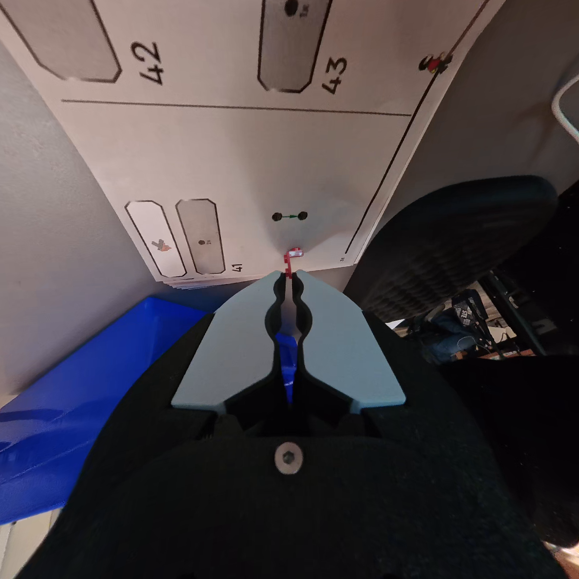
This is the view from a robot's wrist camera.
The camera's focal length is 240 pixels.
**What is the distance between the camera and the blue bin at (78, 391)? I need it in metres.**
0.161 metres

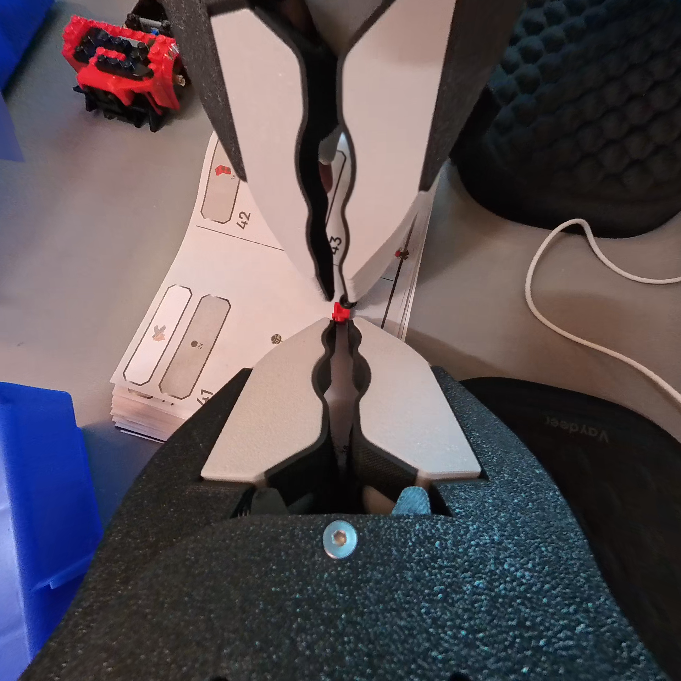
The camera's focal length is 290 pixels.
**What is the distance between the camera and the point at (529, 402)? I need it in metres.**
0.123 metres

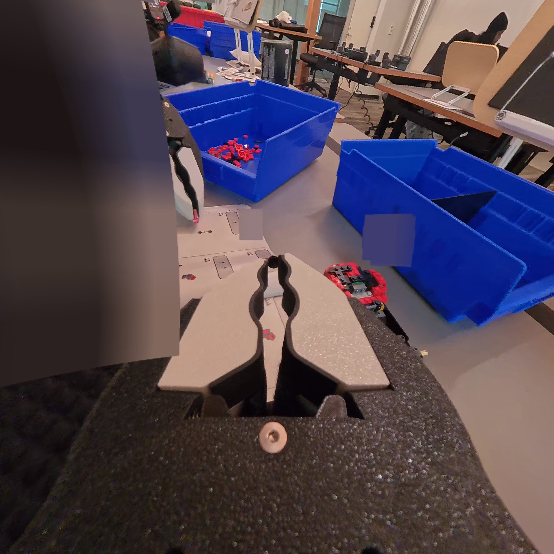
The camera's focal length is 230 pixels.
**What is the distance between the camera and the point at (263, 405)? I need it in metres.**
0.188 metres

